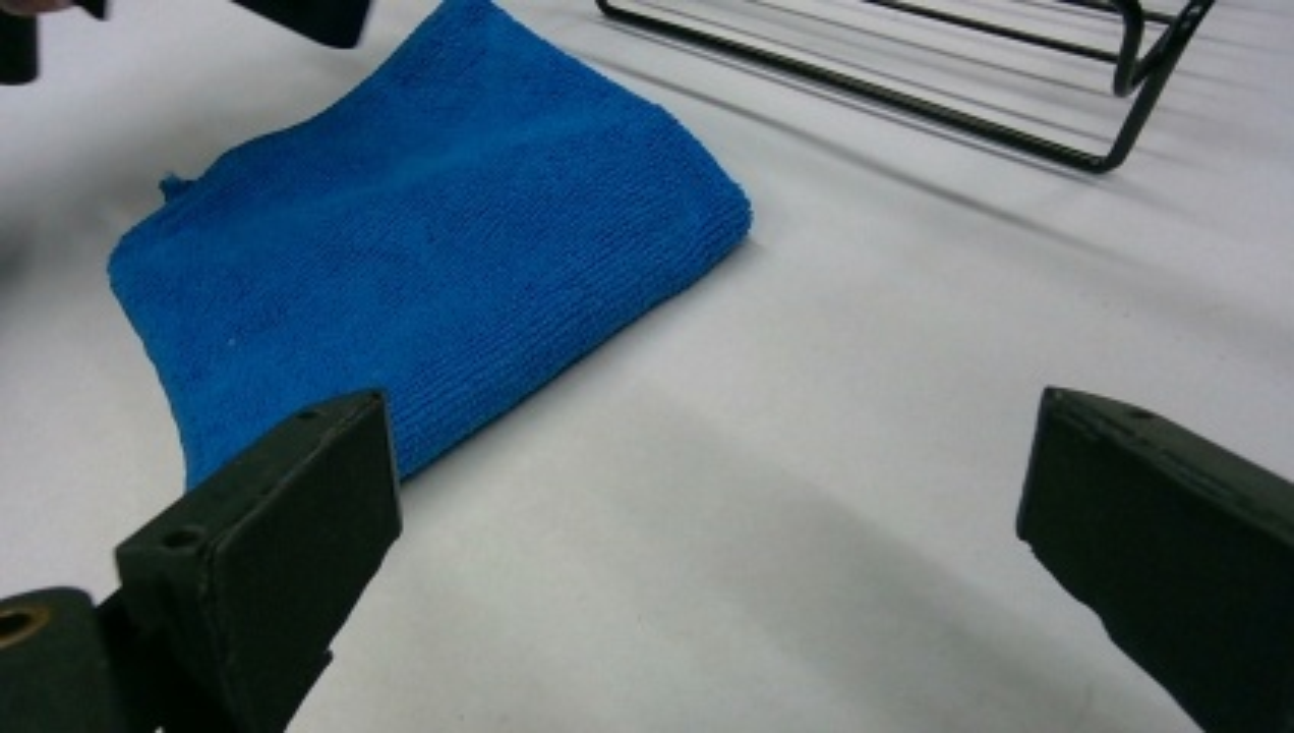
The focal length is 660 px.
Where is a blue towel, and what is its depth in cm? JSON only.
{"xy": [410, 251], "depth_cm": 19.7}
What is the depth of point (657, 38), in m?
0.257
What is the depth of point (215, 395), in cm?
18.7
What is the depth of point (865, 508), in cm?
14.2
